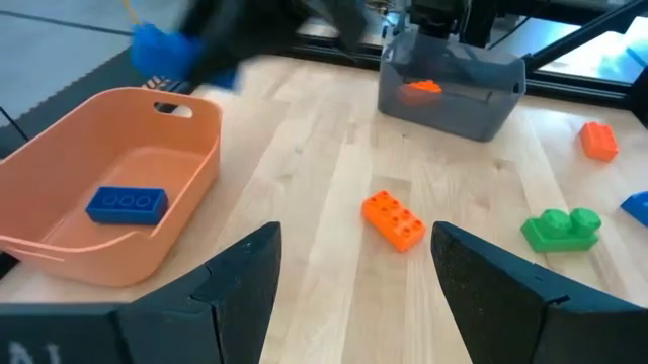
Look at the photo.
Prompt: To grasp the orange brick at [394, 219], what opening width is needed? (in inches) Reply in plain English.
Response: Edge to edge, the orange brick at [394, 219] spans 1.5 inches.

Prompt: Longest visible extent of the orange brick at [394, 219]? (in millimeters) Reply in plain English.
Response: Along its longest axis, the orange brick at [394, 219] measures 68 millimeters.

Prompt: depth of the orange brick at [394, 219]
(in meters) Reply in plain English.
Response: In this image, the depth of the orange brick at [394, 219] is roughly 0.331 meters.

